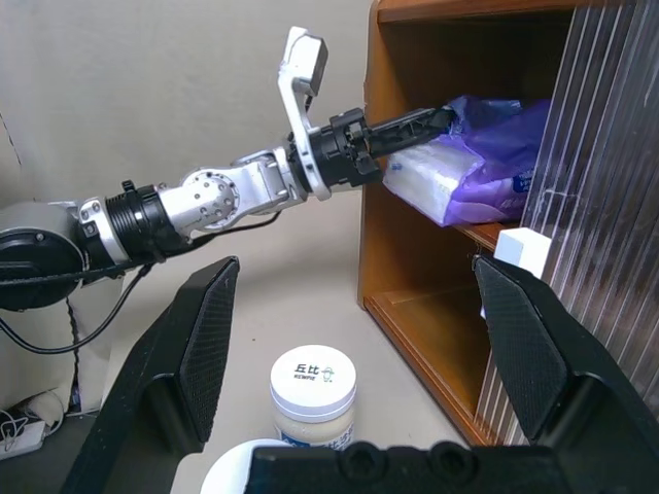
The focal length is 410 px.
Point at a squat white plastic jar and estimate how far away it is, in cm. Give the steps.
Pixel: (314, 376)
Endpoints: (272, 397), (354, 397)
Span in the image = 354 − 272 = 82 px
Real span ≈ 4.8 cm
Distance from the camera = focal length × real span / span in the image = 410 × 4.8 / 82 = 24.0 cm
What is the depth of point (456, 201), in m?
0.273
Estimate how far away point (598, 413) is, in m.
0.066
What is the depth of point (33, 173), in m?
0.931
